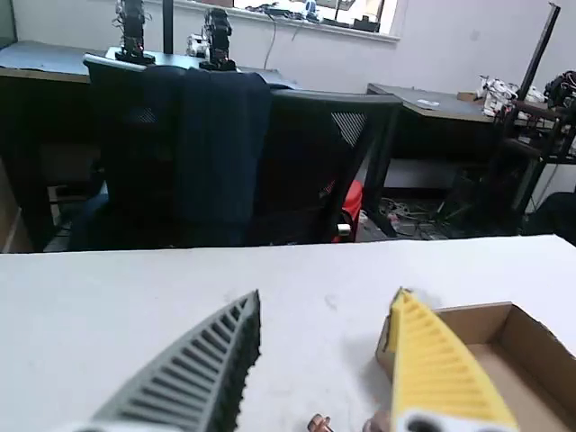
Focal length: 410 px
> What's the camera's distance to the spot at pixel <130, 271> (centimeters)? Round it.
The camera is 47 cm from the spot at pixel <130, 271>.
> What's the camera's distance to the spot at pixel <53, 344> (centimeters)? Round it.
The camera is 37 cm from the spot at pixel <53, 344>.
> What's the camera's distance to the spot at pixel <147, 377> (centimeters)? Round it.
The camera is 9 cm from the spot at pixel <147, 377>.
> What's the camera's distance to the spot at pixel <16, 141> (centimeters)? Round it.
The camera is 116 cm from the spot at pixel <16, 141>.
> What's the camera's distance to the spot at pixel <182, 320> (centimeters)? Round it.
The camera is 40 cm from the spot at pixel <182, 320>.
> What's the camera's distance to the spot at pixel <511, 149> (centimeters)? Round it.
The camera is 176 cm from the spot at pixel <511, 149>.
